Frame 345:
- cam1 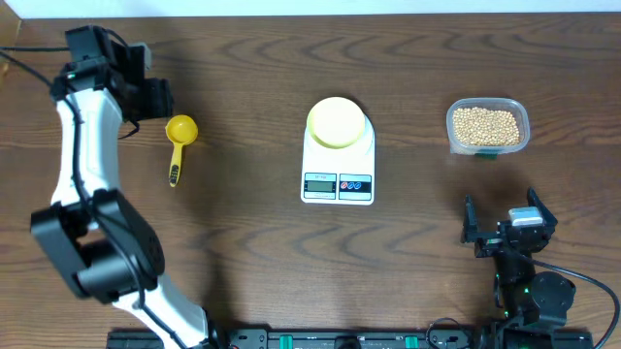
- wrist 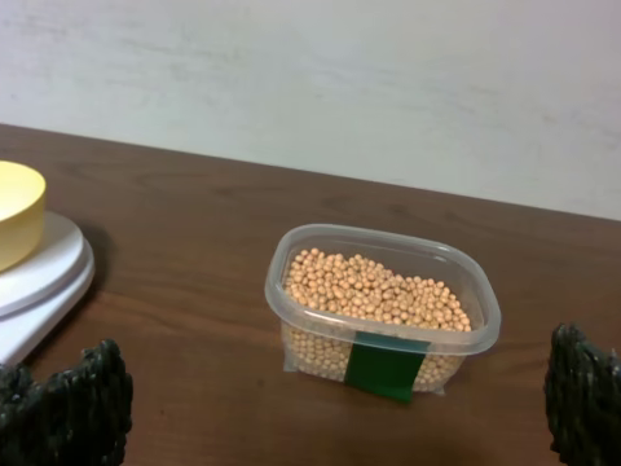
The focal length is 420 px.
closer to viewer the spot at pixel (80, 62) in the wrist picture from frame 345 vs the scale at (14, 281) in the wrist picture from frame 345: The scale at (14, 281) in the wrist picture from frame 345.
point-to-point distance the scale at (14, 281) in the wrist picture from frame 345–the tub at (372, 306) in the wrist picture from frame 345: 24.9cm.
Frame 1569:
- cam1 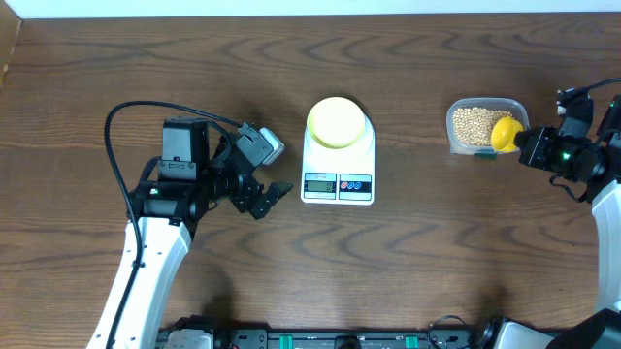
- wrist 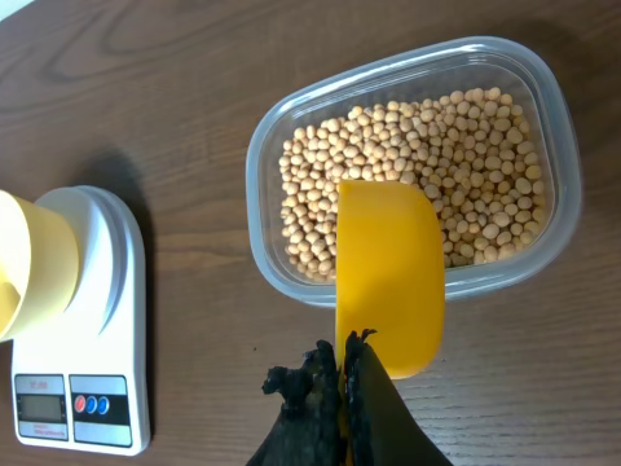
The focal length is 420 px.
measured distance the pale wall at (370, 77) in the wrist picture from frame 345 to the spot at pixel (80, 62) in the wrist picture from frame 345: 39.0cm.
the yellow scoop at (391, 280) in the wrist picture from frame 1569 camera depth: 11.4cm.
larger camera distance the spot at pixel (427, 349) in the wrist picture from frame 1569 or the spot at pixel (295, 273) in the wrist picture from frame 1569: The spot at pixel (295, 273) in the wrist picture from frame 1569.
